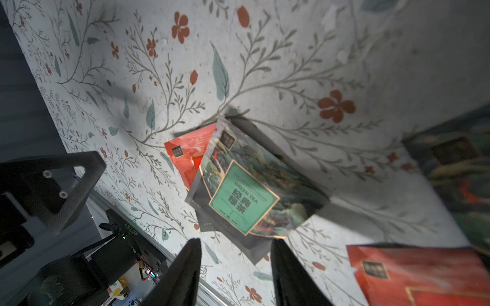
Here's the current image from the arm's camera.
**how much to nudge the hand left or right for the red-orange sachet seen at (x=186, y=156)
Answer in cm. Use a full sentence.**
To line the gripper up with the red-orange sachet seen at (x=186, y=156), it needs to move 4.4cm to the left.

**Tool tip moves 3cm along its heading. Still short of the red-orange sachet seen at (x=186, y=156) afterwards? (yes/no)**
Yes

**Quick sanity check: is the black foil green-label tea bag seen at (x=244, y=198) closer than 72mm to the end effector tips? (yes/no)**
Yes

